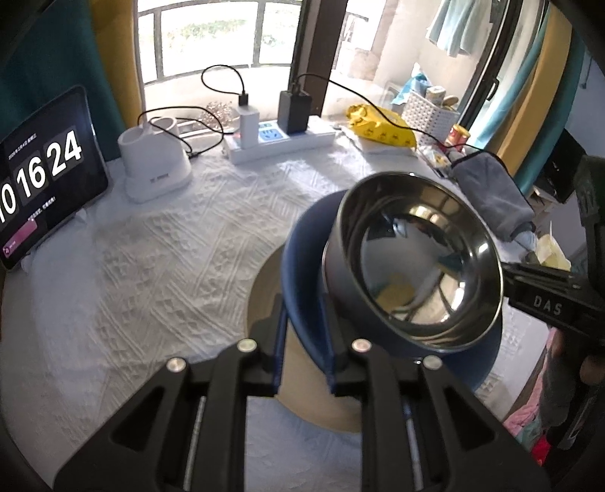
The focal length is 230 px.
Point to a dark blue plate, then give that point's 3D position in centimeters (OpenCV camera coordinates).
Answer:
(303, 265), at (0.2, 1.2, 13.5)

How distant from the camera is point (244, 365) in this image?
0.072m

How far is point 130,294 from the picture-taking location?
183mm

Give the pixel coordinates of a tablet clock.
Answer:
(38, 174)

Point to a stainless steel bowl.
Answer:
[412,257]

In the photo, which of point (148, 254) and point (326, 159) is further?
point (326, 159)

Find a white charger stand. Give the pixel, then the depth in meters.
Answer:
(155, 163), 0.252 meters

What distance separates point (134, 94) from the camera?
21.4 centimetres

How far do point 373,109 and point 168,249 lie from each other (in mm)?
391

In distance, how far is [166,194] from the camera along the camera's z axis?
260mm

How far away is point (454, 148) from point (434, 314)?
44.8cm

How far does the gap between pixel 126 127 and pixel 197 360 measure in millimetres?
338

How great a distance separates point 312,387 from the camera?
15.5 cm

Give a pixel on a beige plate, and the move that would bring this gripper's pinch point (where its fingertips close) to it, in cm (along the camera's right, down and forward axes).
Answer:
(265, 288), offset (-2.8, 0.0, 5.5)

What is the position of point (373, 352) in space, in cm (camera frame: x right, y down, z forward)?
(2.6, 3.8, 7.4)

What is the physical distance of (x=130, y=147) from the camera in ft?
0.715

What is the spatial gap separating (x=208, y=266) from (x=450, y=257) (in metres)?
0.216

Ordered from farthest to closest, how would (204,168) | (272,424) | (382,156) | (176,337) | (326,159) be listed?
(382,156)
(326,159)
(204,168)
(176,337)
(272,424)

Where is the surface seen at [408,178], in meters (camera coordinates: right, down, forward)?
(0.076, -0.047, 0.146)

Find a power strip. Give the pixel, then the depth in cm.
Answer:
(280, 140), 32.0 cm

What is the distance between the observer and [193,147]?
1.033 feet

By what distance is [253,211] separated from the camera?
26.6 centimetres

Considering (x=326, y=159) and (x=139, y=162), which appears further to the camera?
(x=326, y=159)
